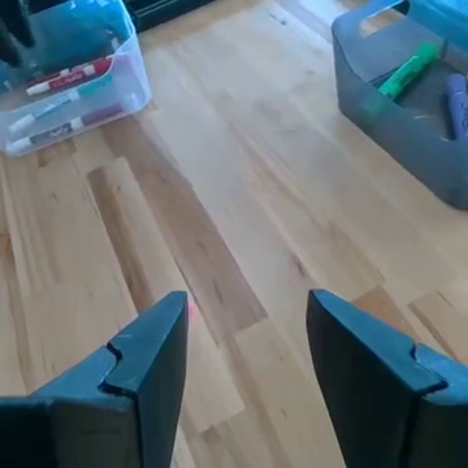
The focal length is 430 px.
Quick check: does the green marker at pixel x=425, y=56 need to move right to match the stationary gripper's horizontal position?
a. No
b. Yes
a
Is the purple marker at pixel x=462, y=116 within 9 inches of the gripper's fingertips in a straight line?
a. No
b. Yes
a
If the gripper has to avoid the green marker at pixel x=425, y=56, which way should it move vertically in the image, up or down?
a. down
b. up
a
